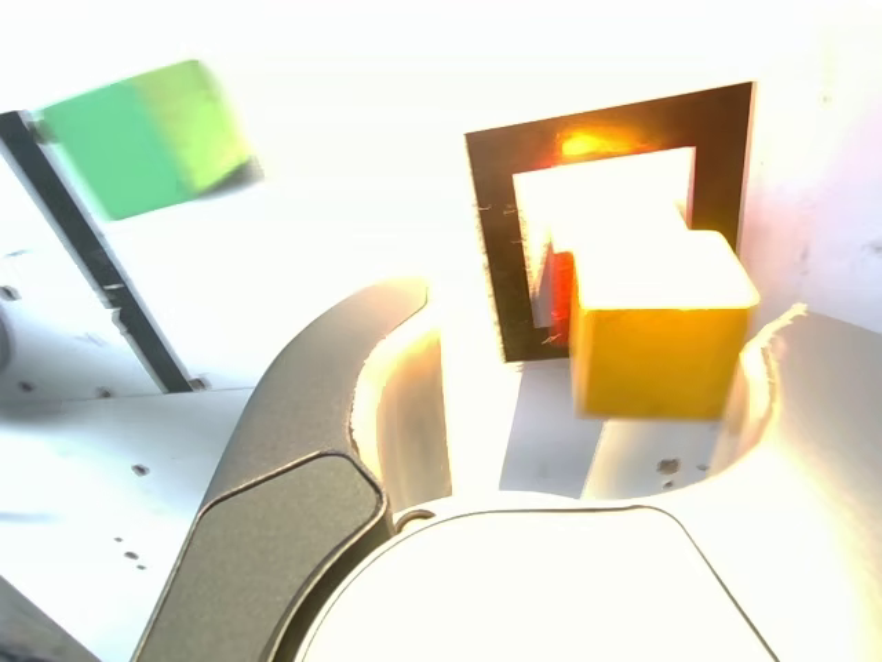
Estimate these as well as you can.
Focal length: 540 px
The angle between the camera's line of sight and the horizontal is 54°.
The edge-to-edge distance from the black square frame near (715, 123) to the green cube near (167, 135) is 8 cm.
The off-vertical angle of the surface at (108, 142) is 89°.
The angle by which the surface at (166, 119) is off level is 88°.
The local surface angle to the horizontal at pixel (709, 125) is 0°.
